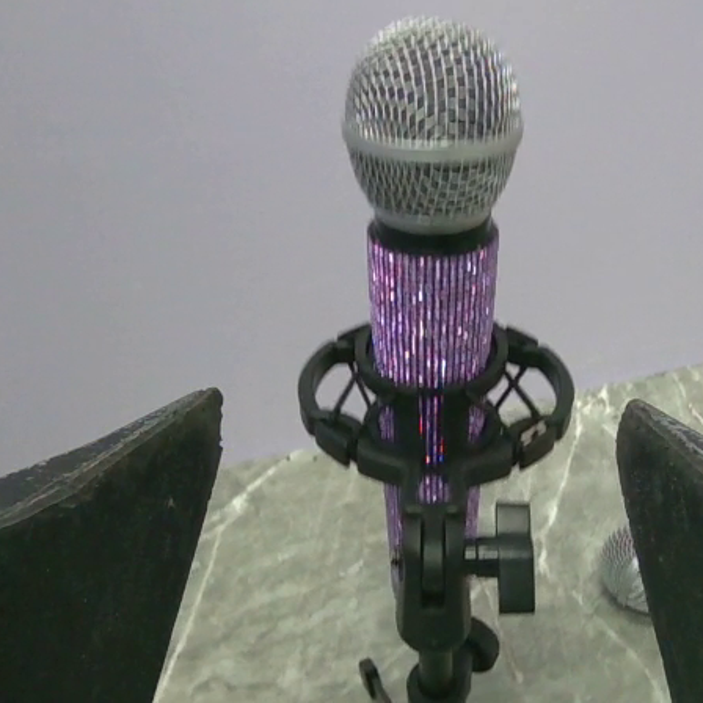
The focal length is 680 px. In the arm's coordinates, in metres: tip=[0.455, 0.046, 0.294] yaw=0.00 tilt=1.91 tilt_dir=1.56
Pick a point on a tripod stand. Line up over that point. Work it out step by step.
Tripod stand: at (429, 579)
Where the gripper would land: (425, 546)
Offset right in the picture ≈ 0.000 m
Offset up in the picture ≈ -0.006 m
Picture right, in the arm's axes = (cos(yaw), sin(yaw)) = (cos(0.00), sin(0.00)) = (1.000, 0.000)
Picture up, in the arm's axes = (-sin(yaw), cos(yaw)) = (0.000, 1.000)
Move = offset right × picture right + offset up × picture up = 0.000 × (1.000, 0.000) + (-0.006) × (0.000, 1.000) = (0.000, -0.006) m
Target = tip + move = (0.455, 0.046) + (0.000, -0.006) = (0.455, 0.040) m
Distance to move = √(0.000² + (-0.006)²) = 0.006 m
Lined up before the move (within 0.02 m)? 0.006 < 0.02, so yes
